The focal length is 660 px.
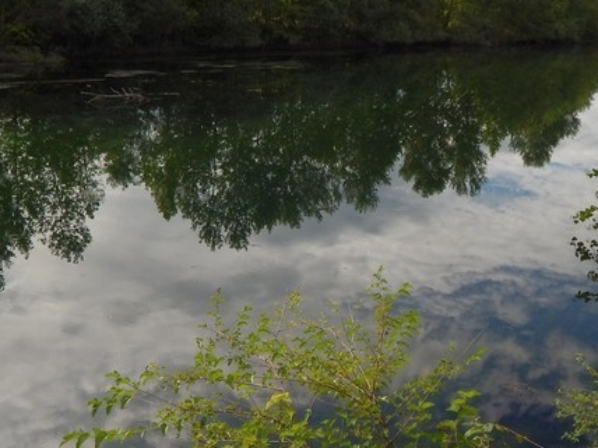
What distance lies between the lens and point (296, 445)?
4646 millimetres

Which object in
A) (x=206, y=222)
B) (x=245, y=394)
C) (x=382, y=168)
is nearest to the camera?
(x=245, y=394)

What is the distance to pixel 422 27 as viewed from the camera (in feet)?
205

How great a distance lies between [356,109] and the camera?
97.2ft

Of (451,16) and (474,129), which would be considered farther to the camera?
(451,16)

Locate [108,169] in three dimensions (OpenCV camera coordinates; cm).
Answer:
(-570, -167, 2038)

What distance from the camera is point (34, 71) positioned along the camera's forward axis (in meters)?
39.9

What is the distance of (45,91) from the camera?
3327 centimetres

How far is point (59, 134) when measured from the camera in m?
24.2

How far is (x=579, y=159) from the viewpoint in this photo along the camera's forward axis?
20973 mm

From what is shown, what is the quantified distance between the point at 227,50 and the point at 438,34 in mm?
23183

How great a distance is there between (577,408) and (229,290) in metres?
6.46

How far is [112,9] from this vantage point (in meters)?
42.0

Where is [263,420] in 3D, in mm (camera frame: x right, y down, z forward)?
(-246, 1424, 4857)

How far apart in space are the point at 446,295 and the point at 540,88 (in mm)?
30752

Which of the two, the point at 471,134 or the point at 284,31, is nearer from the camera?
the point at 471,134

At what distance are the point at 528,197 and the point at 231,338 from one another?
13.4m

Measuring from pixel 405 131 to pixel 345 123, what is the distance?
2.56 meters

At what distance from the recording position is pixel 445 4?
2661 inches

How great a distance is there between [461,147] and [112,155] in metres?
12.0

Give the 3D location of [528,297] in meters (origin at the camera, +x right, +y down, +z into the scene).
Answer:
(3.90, 1.25, 10.84)

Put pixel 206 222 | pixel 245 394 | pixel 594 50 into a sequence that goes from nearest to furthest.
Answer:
pixel 245 394 → pixel 206 222 → pixel 594 50

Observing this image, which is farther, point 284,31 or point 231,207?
point 284,31
